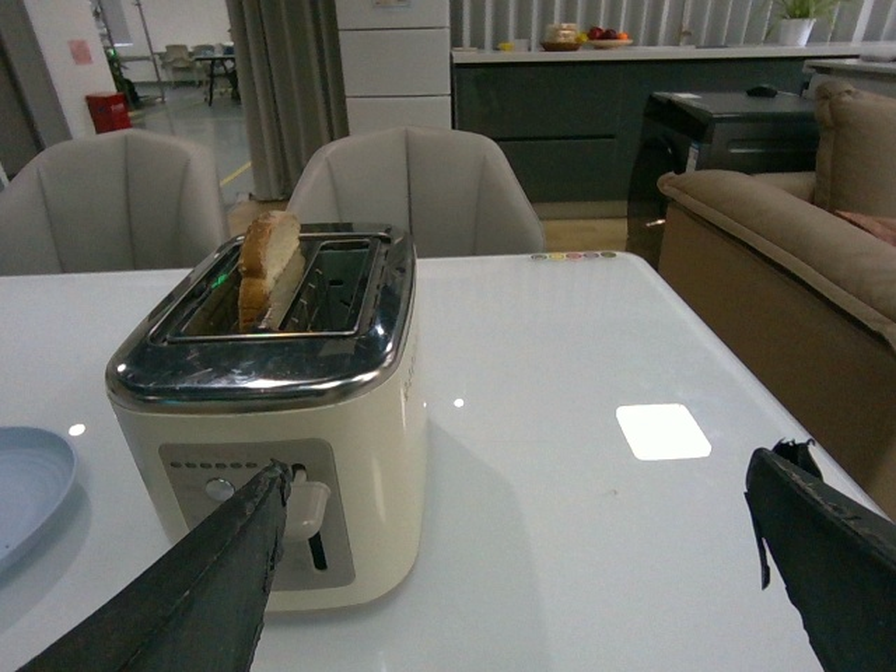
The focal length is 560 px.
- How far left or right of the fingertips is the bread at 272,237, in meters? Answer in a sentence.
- In the left-right direction, the bread at 272,237 is displaced from the claw by 0.117 m to the left.
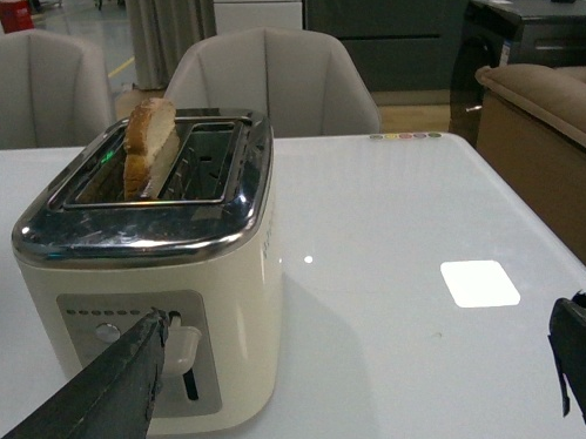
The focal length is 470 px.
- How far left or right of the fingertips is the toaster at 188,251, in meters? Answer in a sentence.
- In the left-right direction, the toaster at 188,251 is displaced from the claw by 0.070 m to the left.
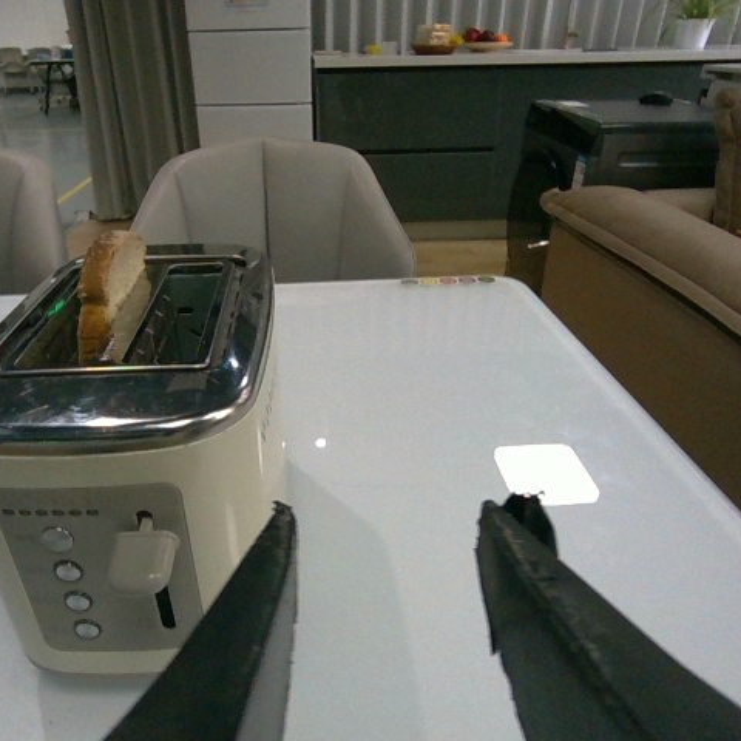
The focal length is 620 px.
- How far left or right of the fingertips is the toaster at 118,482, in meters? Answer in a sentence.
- In the left-right direction, the toaster at 118,482 is displaced from the claw by 0.090 m to the left.
